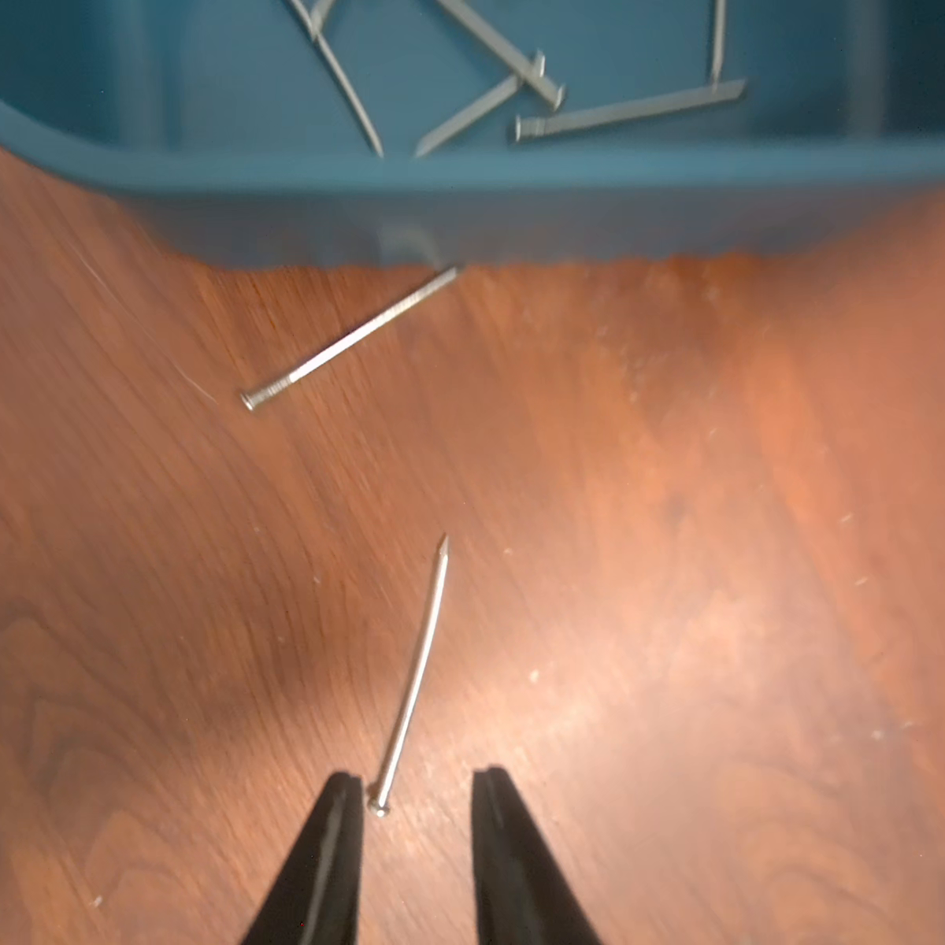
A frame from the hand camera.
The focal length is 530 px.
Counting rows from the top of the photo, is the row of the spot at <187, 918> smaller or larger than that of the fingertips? The row number is larger for the spot at <187, 918>.
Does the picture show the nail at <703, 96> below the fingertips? No.
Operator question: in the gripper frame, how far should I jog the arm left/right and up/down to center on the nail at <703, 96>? To line the gripper up with the nail at <703, 96> in its own frame, it should move 8.2 centimetres to the right and 11.2 centimetres up.
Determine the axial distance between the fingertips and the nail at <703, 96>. The approach depth from the fingertips to the nail at <703, 96> is about 12.3 centimetres.
